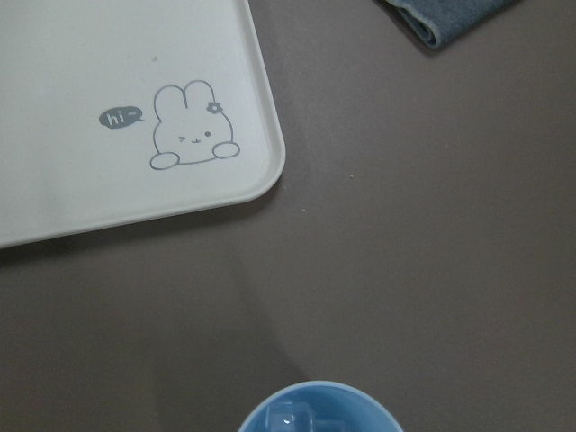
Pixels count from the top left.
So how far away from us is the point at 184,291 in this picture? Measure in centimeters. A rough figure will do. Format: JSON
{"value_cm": 27}
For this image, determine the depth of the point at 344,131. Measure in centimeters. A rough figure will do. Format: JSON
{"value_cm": 31}
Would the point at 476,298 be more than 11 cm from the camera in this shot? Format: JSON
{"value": true}
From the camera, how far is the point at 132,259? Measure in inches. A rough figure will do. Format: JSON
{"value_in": 11}
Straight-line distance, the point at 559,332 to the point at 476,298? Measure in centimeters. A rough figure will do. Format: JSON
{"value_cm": 6}
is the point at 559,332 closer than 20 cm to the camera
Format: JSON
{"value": false}
